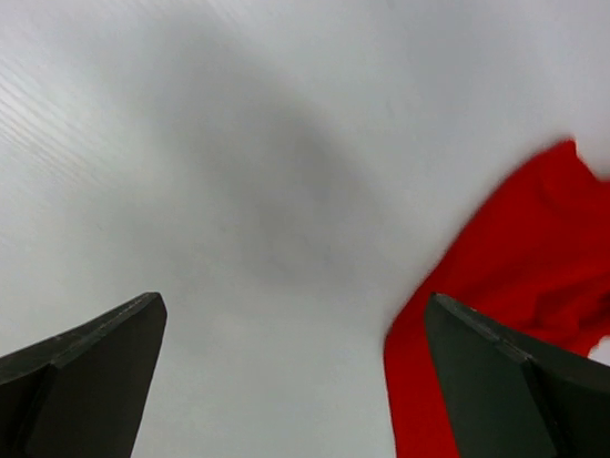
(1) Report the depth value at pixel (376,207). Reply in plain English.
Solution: The range from the camera to pixel (376,207) is 259 millimetres.
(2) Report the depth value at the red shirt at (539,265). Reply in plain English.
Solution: The range from the camera to the red shirt at (539,265) is 274 millimetres.
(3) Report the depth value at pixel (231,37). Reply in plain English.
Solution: The range from the camera to pixel (231,37) is 201 millimetres.
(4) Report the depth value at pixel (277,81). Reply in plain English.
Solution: The range from the camera to pixel (277,81) is 215 millimetres.
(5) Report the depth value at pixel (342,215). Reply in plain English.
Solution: The range from the camera to pixel (342,215) is 255 millimetres.
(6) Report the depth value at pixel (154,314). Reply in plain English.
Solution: The range from the camera to pixel (154,314) is 140 millimetres.
